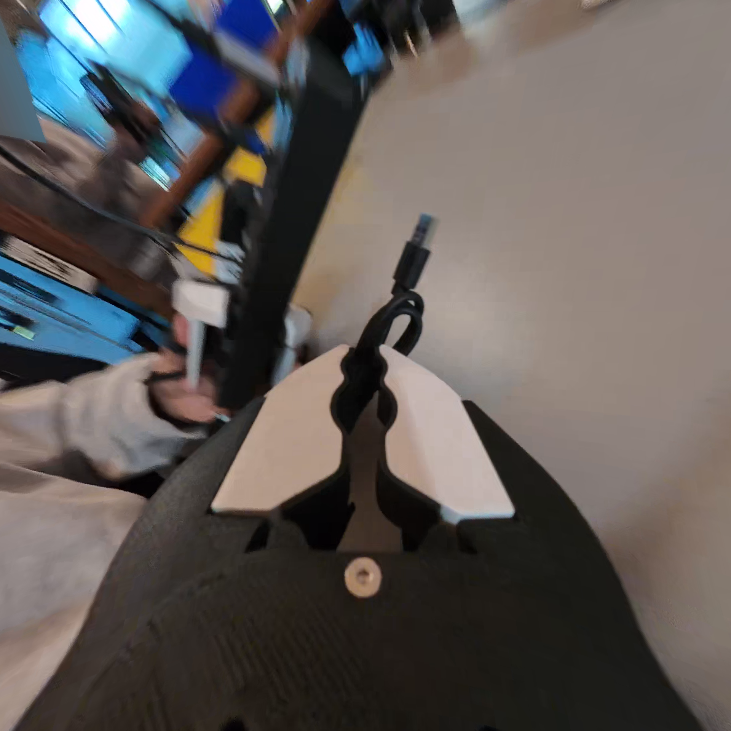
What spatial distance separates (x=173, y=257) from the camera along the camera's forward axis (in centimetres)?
72.4

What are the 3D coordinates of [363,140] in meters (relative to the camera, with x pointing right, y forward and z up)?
(-0.004, 0.502, 0.368)

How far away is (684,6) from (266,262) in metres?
0.332

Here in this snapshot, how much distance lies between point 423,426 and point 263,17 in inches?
39.40

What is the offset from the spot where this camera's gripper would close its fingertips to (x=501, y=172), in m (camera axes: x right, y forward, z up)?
(0.109, 0.099, 0.147)

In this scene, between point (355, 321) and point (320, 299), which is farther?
point (320, 299)

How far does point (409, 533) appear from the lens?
0.076 meters

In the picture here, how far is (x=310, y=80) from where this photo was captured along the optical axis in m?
0.093

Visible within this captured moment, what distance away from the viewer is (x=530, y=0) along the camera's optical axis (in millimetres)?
356

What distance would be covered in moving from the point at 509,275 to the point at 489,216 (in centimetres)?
6.7

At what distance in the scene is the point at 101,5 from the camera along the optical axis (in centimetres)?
367.4

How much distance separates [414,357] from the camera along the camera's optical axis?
0.210 m

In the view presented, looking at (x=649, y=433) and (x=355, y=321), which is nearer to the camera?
(x=649, y=433)

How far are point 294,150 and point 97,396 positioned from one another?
0.357m

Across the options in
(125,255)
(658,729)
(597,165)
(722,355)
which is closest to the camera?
(658,729)

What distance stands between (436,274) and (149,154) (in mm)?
1160

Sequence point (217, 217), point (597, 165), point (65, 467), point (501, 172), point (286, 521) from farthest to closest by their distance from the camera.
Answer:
point (217, 217)
point (65, 467)
point (501, 172)
point (597, 165)
point (286, 521)

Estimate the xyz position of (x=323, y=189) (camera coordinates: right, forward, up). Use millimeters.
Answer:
(-16, 115, 66)

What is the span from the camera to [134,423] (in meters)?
0.301

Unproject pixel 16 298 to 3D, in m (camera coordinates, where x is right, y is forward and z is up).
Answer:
(-4.375, 3.849, 0.839)

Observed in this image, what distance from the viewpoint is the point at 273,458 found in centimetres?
7.6

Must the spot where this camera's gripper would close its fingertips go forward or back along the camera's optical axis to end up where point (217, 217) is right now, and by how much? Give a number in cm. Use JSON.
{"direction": "forward", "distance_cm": 44.1}

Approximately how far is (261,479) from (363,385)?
0.067 metres

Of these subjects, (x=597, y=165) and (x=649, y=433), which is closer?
(x=649, y=433)

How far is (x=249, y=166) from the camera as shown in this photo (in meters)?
0.475

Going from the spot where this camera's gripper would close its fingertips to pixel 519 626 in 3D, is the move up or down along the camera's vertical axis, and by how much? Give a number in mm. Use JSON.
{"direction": "down", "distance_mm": 46}

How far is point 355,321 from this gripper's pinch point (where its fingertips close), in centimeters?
13.4
